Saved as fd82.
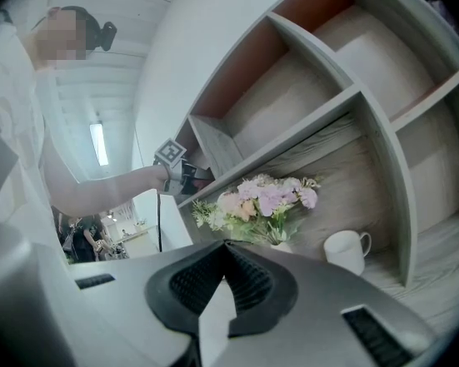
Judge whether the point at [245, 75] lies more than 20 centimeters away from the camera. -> Yep.
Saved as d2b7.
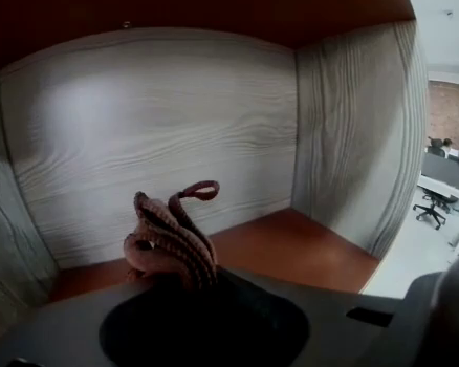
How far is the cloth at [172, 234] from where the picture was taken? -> 7.0 centimeters.
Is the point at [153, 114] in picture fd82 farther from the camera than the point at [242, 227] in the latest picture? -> Yep.
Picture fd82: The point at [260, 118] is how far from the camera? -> 32.4 centimeters.
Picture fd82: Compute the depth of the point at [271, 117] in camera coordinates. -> 30.2 centimeters.
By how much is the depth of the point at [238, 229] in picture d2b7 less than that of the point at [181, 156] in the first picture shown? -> 14.1 centimeters.
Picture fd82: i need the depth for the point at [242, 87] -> 30.2 centimeters.
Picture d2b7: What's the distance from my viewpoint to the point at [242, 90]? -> 13.9 centimeters.
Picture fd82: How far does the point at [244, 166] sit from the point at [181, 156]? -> 18.5 centimeters.
